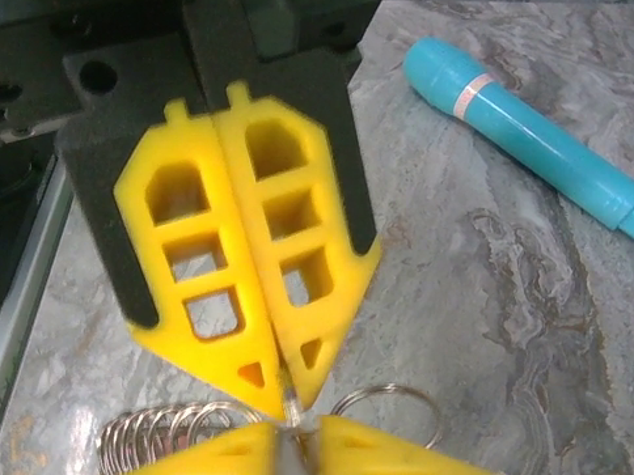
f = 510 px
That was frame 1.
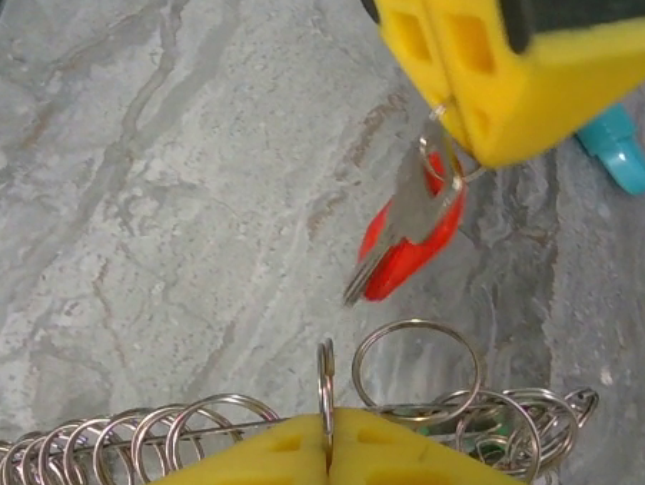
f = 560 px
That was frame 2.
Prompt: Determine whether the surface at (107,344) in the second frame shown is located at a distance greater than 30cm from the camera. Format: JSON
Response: {"estimate": false}

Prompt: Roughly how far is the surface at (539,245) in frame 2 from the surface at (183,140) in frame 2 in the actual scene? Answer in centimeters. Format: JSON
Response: {"estimate_cm": 21.1}

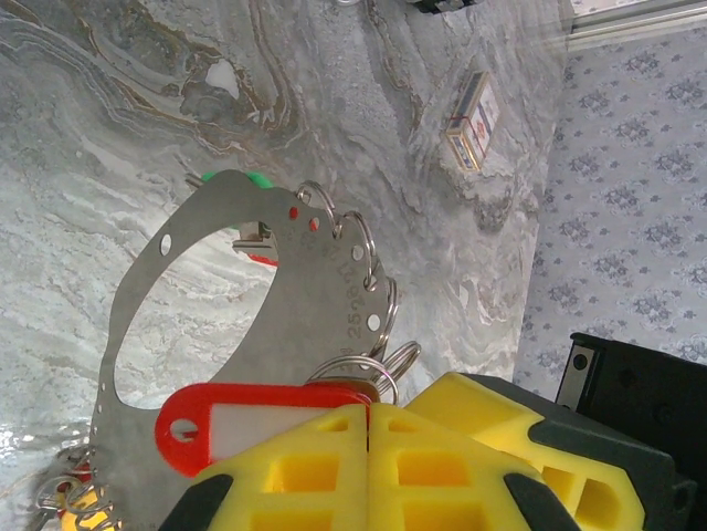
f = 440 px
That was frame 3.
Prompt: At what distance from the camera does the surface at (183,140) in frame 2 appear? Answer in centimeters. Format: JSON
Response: {"estimate_cm": 27.6}

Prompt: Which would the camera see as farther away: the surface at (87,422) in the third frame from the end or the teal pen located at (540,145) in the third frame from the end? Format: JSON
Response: {"estimate": "teal pen located at (540,145) in the third frame from the end"}

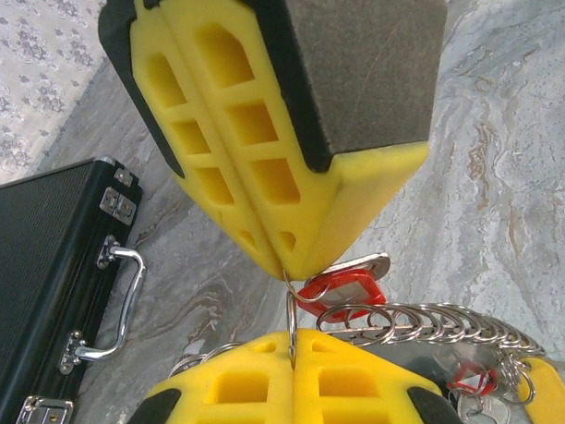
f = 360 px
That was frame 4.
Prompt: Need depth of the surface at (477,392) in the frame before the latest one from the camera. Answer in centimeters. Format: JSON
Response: {"estimate_cm": 11.3}

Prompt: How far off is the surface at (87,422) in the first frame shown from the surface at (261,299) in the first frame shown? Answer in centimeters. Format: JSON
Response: {"estimate_cm": 19.7}

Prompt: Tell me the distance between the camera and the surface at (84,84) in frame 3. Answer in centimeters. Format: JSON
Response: {"estimate_cm": 19.1}

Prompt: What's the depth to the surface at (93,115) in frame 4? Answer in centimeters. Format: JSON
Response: {"estimate_cm": 59.8}

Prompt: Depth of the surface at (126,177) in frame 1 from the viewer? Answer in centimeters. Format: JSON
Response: {"estimate_cm": 8.5}

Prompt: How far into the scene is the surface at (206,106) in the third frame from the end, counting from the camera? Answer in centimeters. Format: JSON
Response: {"estimate_cm": 28.8}

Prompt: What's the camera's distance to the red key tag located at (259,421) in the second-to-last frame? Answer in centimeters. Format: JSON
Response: {"estimate_cm": 9.4}

